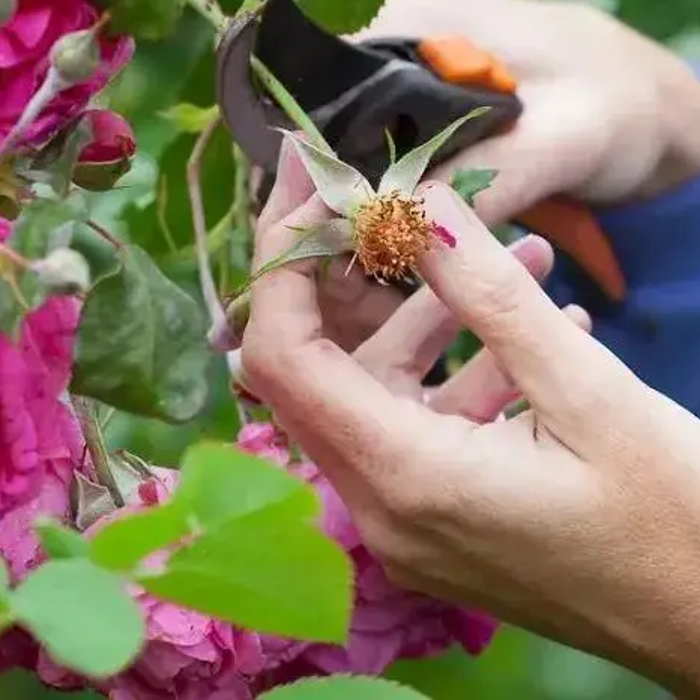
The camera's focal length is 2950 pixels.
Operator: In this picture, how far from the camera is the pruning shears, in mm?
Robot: Approx. 747 millimeters
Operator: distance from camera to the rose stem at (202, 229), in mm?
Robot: Approx. 742 millimeters
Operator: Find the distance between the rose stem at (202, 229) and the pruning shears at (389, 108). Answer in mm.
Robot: Approx. 56 millimeters
